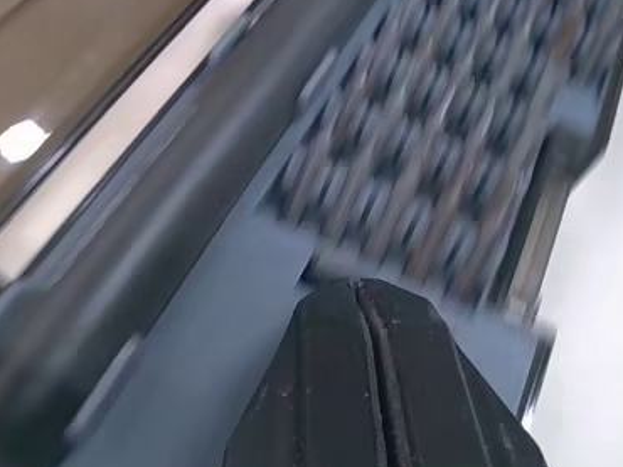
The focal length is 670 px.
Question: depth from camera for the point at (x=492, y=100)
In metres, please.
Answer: 0.13 metres.

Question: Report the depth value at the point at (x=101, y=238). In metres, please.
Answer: 0.10 metres.

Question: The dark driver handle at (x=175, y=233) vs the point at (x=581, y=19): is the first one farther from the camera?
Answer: No.

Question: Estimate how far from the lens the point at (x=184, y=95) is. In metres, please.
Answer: 0.12 metres.

